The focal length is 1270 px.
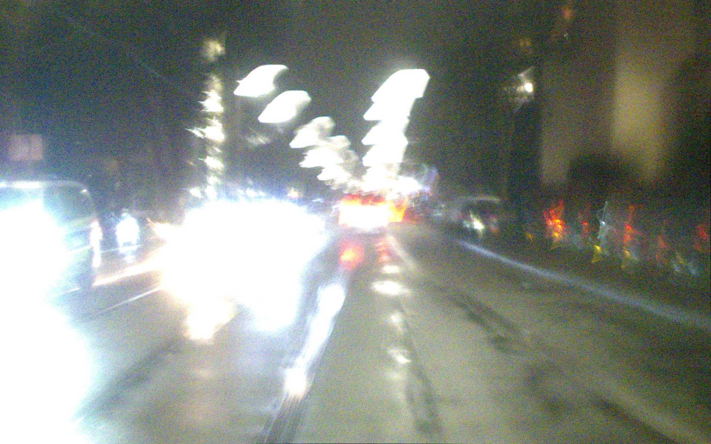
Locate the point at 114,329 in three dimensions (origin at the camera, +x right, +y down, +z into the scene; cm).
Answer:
(-271, 126, 1437)

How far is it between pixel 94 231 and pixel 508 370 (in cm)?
1188

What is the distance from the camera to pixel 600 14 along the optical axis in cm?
7509

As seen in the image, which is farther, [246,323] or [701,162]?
[701,162]

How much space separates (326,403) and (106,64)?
43525 millimetres

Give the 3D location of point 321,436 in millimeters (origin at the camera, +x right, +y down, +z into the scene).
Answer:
(-199, 1364, 7933)

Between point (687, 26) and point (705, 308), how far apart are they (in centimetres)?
3911

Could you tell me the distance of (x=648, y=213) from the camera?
95.3ft

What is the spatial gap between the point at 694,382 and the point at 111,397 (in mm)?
4847

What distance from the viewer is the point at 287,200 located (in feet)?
208

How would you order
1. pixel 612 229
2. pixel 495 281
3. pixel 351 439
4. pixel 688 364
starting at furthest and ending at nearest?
pixel 612 229, pixel 495 281, pixel 688 364, pixel 351 439

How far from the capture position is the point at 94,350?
1244cm

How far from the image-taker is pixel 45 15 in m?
31.4

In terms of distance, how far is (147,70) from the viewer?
52.1 meters

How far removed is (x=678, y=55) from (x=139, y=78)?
22.3 m

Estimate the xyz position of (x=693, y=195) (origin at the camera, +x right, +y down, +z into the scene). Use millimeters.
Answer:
(7229, -459, 26919)

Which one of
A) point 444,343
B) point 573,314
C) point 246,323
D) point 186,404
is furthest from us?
point 573,314

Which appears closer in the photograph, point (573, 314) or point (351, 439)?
point (351, 439)

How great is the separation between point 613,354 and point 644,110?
50.6m

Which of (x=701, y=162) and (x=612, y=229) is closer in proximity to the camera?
(x=701, y=162)

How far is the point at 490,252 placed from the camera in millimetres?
49585

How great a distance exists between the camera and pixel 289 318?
1585 centimetres

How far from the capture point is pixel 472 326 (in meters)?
14.7
